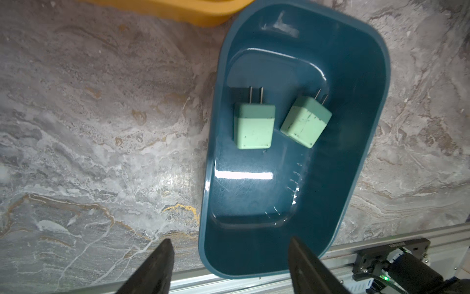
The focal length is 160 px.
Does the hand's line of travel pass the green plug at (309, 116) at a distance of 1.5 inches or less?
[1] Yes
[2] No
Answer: [2]
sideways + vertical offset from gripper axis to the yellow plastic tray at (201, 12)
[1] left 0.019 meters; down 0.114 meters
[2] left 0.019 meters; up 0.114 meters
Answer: [2]
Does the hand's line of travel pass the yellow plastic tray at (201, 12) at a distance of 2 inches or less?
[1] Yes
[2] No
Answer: [2]
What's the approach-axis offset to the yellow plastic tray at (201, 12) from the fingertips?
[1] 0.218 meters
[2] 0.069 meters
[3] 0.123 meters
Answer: [2]
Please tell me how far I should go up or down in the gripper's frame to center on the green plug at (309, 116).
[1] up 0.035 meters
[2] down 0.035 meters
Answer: [1]
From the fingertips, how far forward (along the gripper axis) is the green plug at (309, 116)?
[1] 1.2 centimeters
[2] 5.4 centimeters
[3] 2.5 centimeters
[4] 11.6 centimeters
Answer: [4]
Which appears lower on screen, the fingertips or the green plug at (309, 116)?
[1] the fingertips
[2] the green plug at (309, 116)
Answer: [1]
